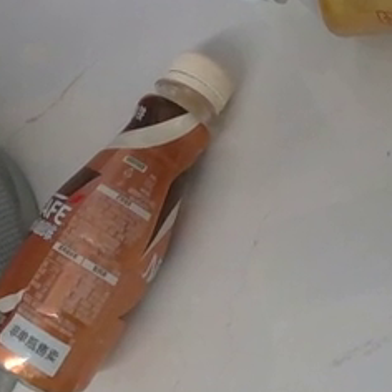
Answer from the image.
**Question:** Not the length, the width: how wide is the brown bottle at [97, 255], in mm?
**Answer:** Best guess: 53 mm.

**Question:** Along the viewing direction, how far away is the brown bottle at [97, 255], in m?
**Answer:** Maybe 0.269 m.

